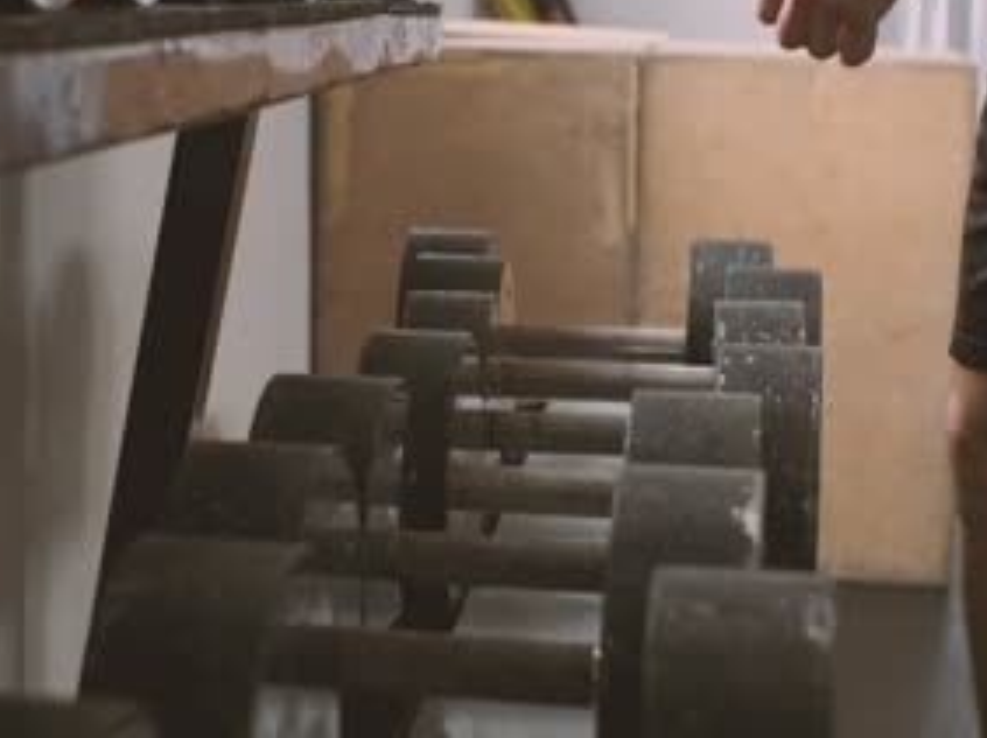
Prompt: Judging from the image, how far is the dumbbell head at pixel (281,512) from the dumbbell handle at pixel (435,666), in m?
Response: roughly 0.11 m

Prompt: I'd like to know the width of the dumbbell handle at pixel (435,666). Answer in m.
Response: roughly 0.03 m

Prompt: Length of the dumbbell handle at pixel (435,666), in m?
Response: roughly 0.16 m

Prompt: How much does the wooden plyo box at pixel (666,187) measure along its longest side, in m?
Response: roughly 0.66 m

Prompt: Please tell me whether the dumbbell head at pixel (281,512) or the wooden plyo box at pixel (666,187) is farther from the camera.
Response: the wooden plyo box

